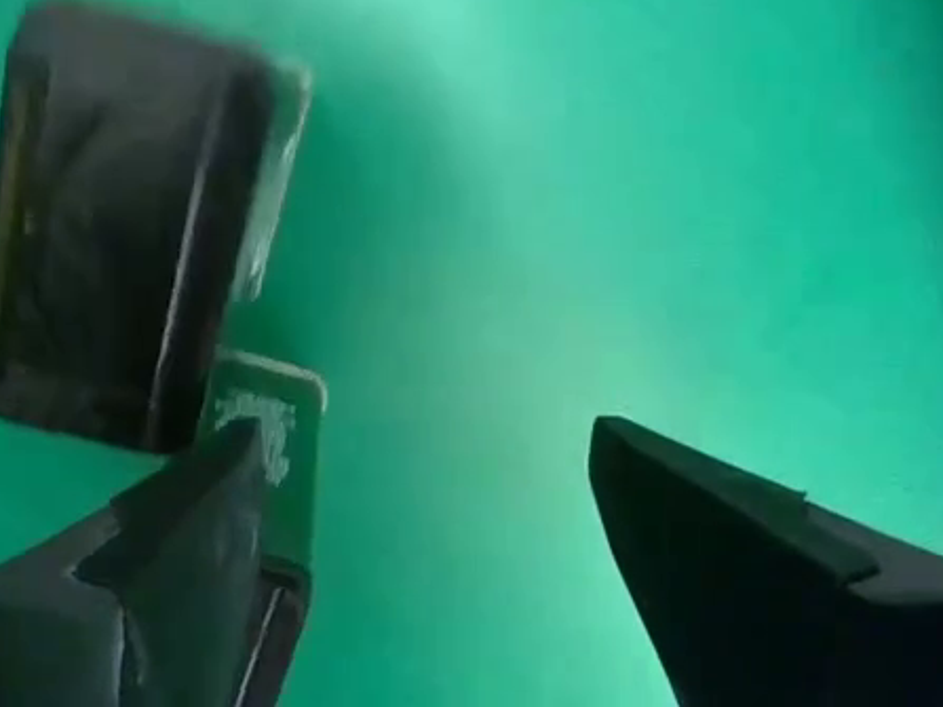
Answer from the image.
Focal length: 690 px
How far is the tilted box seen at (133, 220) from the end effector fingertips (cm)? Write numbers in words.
Six centimetres
